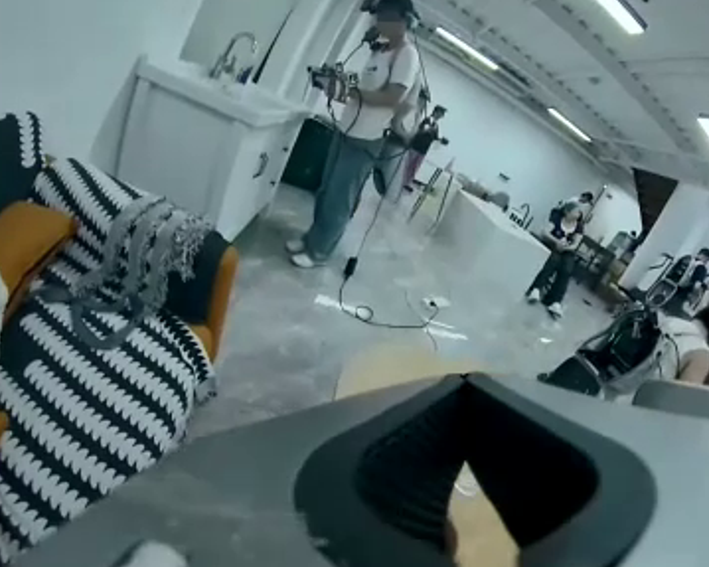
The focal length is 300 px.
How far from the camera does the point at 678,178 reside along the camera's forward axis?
2408 millimetres

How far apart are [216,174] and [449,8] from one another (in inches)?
155.01

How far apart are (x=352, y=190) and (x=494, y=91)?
3429 mm

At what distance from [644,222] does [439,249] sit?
3378 mm

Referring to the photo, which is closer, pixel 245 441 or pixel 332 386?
pixel 245 441

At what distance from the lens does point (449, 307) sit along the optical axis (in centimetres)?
199.4

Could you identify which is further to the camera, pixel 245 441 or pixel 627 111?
pixel 627 111

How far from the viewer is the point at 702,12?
1.697ft

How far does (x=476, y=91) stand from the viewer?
3422mm

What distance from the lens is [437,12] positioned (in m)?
2.816

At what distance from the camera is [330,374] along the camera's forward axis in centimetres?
121.1

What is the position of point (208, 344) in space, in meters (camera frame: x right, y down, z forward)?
(-0.348, 0.149, 0.738)

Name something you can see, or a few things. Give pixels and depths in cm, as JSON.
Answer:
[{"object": "white counter", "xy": [206, 135], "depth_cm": 93.6}]

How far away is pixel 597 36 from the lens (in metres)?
1.574

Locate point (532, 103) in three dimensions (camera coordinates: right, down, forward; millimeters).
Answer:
(2426, -2581, 3230)

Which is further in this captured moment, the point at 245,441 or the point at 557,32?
the point at 557,32

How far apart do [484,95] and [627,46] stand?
2.174 m

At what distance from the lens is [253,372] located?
109.7 centimetres
